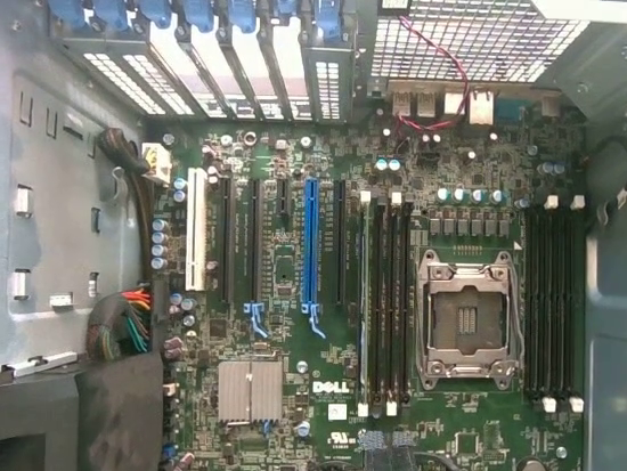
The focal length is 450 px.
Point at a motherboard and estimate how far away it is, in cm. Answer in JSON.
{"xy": [360, 302], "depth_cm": 33.6}
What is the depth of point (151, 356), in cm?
28.8
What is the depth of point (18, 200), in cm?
20.5
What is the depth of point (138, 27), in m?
0.221
